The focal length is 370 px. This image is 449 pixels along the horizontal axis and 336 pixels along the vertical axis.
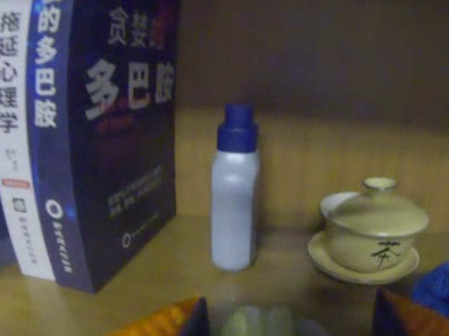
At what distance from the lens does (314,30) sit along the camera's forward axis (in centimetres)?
31.0

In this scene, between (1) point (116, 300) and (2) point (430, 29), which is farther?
(2) point (430, 29)

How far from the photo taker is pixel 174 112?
1.165ft

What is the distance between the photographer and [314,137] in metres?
0.338

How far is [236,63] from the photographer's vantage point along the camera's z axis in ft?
1.091

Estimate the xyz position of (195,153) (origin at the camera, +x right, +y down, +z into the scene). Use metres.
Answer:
(-0.028, -0.016, 0.365)

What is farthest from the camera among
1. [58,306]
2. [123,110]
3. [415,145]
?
[415,145]

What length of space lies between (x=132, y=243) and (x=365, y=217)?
0.591 ft

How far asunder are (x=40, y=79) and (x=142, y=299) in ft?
0.566

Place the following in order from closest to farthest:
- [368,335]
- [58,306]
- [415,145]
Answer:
[368,335]
[58,306]
[415,145]

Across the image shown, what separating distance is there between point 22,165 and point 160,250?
5.67 inches

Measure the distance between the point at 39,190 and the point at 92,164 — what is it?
4.1 centimetres

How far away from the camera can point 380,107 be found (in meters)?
0.317

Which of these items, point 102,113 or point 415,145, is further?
point 415,145

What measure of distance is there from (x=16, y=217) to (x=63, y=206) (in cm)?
4.8

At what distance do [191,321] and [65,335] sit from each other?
0.121 meters

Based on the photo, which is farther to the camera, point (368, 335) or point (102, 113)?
point (102, 113)

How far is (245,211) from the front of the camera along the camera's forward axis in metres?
0.258

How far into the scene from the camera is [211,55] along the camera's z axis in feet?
1.099

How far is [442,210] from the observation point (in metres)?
0.332

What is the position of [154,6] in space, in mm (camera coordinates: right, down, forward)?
(-62, -148, 274)

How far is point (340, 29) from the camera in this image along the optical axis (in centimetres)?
30.4

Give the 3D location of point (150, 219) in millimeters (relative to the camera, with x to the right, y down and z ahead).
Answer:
(-67, 52, 325)
